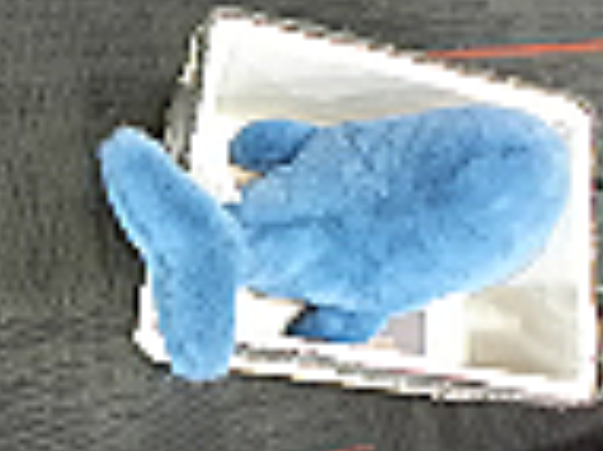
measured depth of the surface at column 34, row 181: 55.0 cm
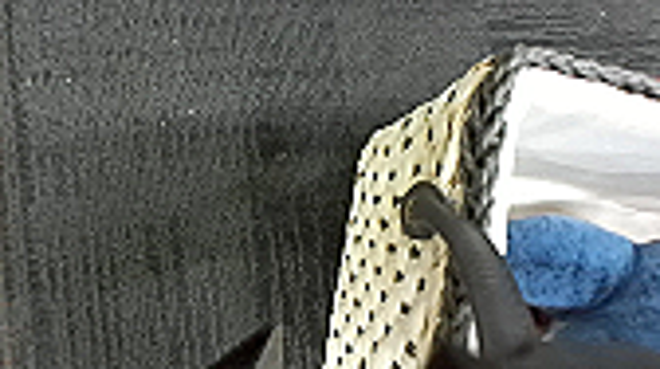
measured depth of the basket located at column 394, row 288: 19.5 cm
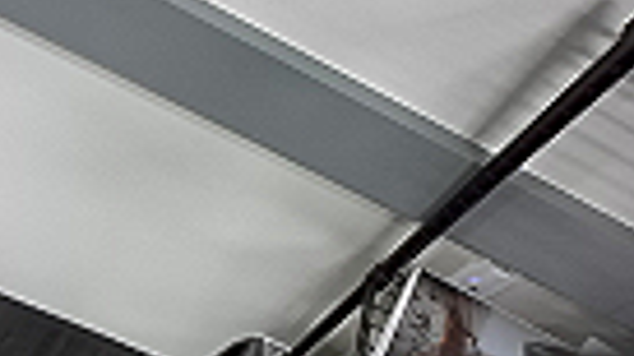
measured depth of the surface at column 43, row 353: 117.9 cm
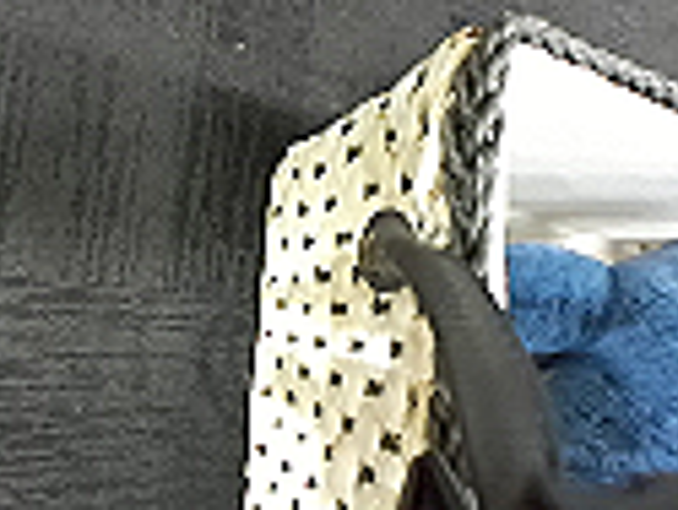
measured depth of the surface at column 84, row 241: 36.1 cm
